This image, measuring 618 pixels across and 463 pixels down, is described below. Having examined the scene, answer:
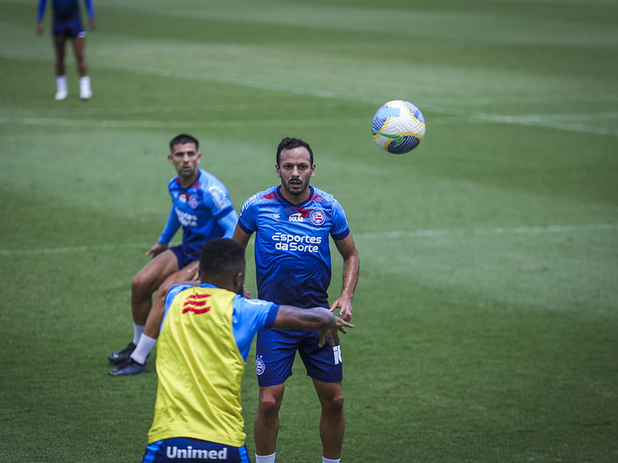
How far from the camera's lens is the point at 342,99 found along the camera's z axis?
43.3 m

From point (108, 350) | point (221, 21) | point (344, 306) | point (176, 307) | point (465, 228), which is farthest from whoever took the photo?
point (221, 21)

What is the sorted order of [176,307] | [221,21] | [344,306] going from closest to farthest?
1. [176,307]
2. [344,306]
3. [221,21]

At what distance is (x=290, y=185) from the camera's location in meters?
12.1

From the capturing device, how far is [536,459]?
13.4 m

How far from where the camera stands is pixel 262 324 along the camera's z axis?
962cm

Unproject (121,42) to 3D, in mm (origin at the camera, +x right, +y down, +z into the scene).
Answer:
(-7040, -7105, 63660)

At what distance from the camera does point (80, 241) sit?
75.9ft

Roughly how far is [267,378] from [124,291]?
820 cm

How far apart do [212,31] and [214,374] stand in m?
62.7

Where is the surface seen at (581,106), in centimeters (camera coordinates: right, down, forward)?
(678, -311, 4225)

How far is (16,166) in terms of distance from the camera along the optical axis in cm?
3035

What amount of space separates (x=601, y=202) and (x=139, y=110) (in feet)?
51.0

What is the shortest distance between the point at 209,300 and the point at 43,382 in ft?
20.8

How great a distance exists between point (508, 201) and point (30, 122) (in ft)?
44.6

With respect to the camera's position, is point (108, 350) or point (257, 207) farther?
point (108, 350)

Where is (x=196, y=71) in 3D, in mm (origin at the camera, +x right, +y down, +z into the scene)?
(-3347, -4774, 50692)

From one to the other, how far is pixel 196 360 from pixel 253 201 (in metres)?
3.32

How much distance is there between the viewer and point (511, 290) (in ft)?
67.7

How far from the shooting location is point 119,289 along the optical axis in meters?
20.2

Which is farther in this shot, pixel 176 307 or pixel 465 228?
pixel 465 228

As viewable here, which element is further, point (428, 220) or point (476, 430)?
point (428, 220)

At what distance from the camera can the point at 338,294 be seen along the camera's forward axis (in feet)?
66.8
